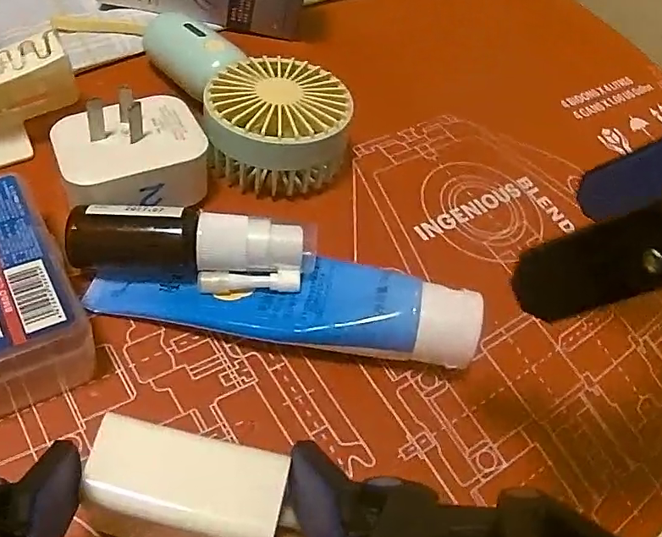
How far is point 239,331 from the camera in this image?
0.693 ft

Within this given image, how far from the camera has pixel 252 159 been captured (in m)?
0.24

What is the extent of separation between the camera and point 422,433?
0.21 metres

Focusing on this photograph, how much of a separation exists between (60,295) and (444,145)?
199 mm

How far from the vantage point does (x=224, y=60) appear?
0.896ft

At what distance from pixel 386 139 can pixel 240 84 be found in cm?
8.0

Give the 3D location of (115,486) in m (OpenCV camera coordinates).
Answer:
(-0.049, 0.051, 0.135)

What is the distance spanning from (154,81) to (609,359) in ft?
0.82

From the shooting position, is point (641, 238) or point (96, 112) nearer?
point (641, 238)

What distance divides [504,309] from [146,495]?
0.543 feet

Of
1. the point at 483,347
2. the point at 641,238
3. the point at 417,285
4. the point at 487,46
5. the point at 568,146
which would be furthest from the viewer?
the point at 487,46

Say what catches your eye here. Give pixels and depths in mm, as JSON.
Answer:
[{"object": "orange mat", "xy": [496, 423], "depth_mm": 218}, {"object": "white cap", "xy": [234, 243], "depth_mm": 213}, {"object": "green hand fan", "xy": [268, 109], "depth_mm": 248}, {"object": "white rectangular block", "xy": [189, 501], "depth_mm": 137}, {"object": "white plug adapter", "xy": [128, 156], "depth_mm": 227}]

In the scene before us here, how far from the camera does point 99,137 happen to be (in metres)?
0.23

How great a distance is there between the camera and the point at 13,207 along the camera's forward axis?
0.20 metres

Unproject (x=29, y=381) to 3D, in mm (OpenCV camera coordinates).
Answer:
(-94, 36, 179)

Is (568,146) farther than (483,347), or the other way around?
(568,146)

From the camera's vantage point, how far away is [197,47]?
276 millimetres

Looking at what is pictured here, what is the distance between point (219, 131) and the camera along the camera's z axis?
0.24 m
